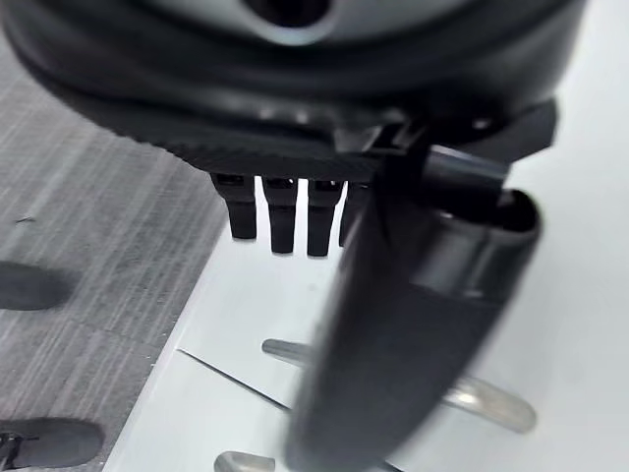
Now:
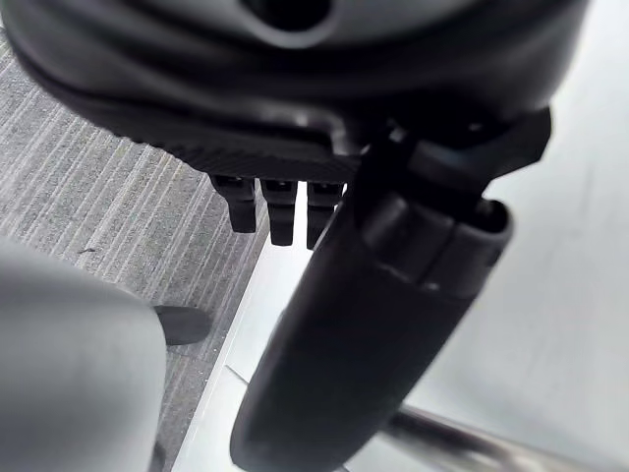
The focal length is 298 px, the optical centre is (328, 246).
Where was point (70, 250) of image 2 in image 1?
[6, 217]
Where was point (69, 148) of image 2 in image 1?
[13, 109]
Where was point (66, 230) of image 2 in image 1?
[3, 196]
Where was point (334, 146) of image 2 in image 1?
on the gripper
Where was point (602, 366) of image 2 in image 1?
hidden
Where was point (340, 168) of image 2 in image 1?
on the gripper
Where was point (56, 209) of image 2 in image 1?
out of view
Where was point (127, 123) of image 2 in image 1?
on the gripper
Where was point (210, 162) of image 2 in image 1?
on the gripper
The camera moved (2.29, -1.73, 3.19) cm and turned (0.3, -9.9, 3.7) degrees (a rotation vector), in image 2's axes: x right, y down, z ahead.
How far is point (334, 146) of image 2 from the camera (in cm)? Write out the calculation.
Match in image 1: it moves with the camera, so can't triangulate
Depth by eye ≈ 5.3 cm
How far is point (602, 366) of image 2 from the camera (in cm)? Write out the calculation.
Match in image 1: hidden, so can't triangulate
Depth by eye ≈ 11.8 cm
